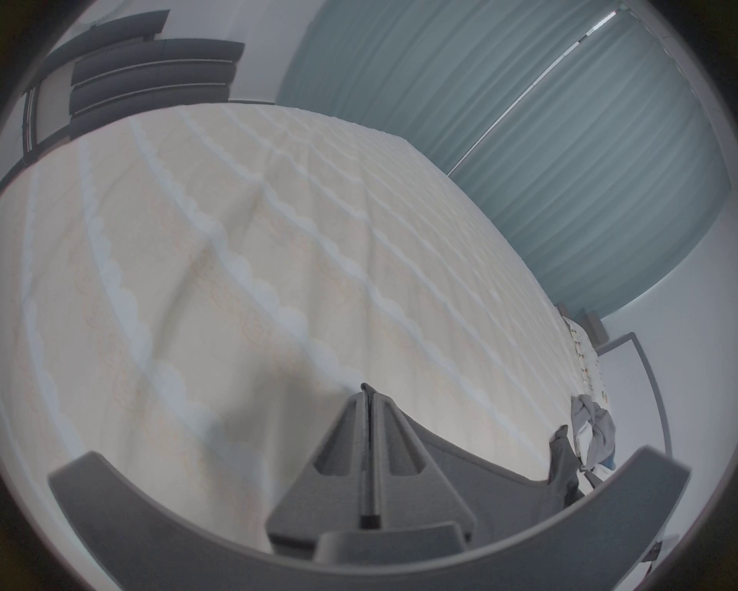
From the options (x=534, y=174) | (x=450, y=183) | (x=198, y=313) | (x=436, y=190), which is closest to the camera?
(x=198, y=313)

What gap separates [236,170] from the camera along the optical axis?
0.555 feet

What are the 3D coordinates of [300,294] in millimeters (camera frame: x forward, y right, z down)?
(141, -50, -1)

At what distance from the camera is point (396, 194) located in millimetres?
345

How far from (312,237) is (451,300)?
0.620 ft

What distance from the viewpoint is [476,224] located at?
631 mm

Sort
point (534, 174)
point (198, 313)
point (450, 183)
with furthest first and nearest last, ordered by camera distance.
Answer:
1. point (534, 174)
2. point (450, 183)
3. point (198, 313)

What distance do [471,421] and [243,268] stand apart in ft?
0.793

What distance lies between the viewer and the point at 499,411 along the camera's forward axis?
0.196 m

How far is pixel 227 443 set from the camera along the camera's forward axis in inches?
2.90

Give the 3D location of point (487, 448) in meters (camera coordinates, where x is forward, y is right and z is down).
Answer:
(0.158, 0.125, 0.160)

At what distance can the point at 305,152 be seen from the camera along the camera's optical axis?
259mm

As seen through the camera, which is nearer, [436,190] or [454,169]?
[436,190]

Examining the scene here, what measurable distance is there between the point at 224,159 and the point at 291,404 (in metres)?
0.258

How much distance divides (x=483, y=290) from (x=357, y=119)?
1693 mm

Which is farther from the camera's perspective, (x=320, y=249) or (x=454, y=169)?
(x=454, y=169)

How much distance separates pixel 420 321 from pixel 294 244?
14.0 cm

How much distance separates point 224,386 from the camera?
0.087 metres

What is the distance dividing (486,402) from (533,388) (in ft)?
0.629

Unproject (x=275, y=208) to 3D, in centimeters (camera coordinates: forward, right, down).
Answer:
(17.0, -8.9, -8.3)

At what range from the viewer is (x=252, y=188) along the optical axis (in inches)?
6.57

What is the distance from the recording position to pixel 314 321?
0.447ft

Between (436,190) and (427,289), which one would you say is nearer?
(427,289)
